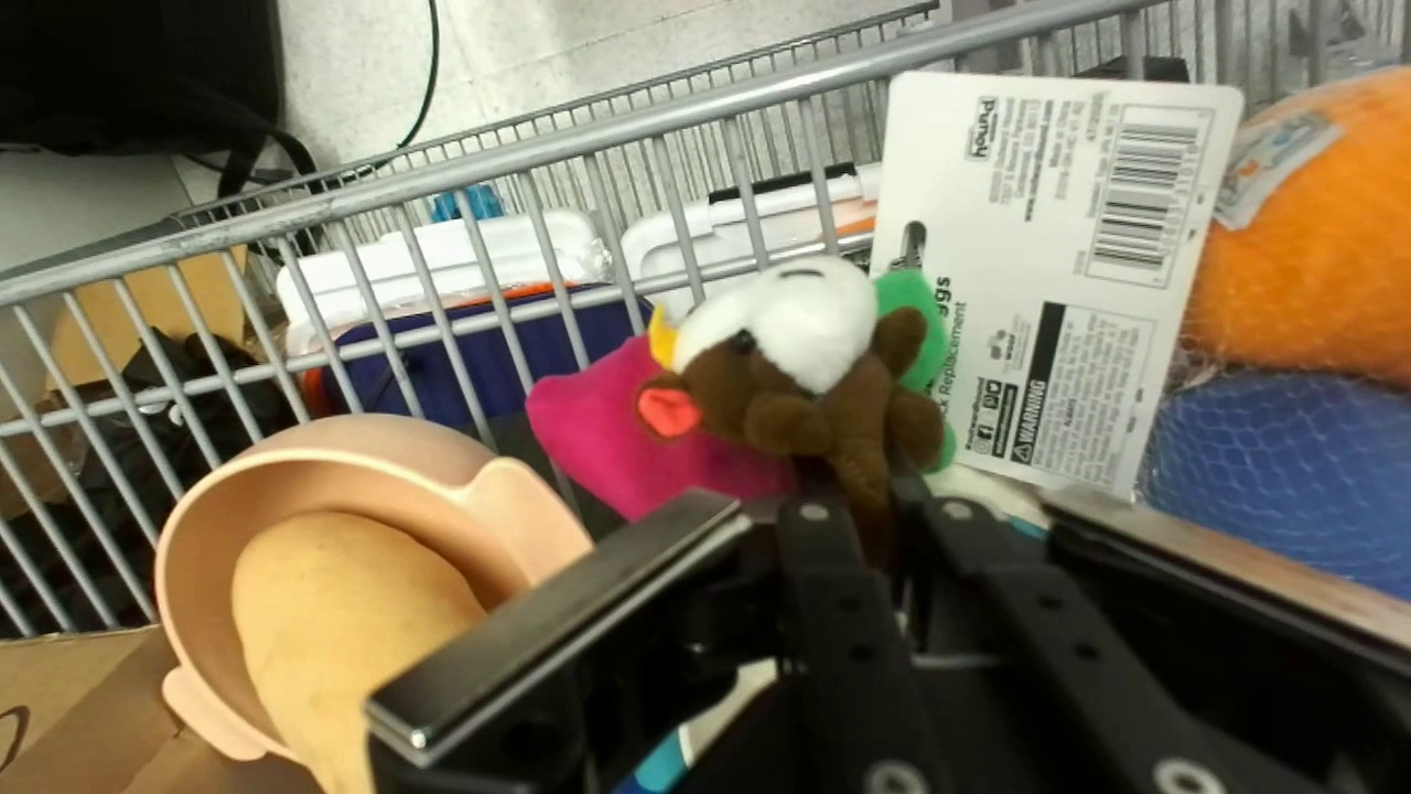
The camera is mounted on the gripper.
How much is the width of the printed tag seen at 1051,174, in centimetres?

About 7.5 centimetres across.

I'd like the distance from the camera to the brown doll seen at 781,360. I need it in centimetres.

Approximately 16.7 centimetres.

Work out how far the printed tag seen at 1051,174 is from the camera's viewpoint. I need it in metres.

Looks like 0.190 metres.

